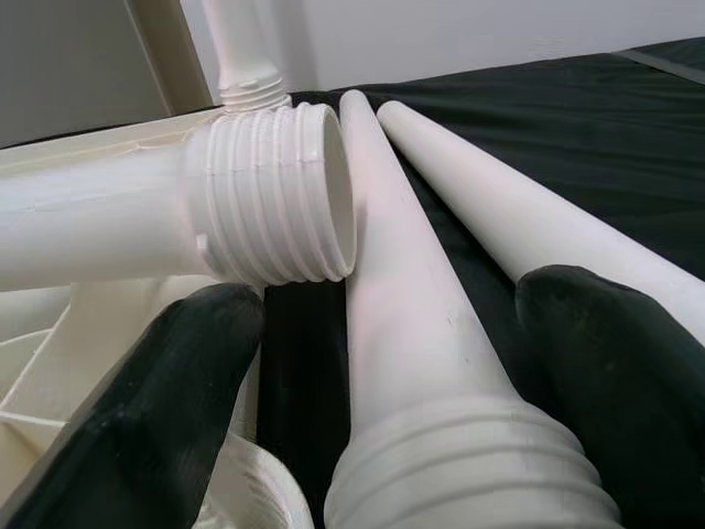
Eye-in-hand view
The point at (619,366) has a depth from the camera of seven centimetres.
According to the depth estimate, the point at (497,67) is fifty centimetres from the camera.
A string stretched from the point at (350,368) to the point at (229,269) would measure four centimetres.
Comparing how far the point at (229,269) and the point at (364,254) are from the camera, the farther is the point at (364,254).
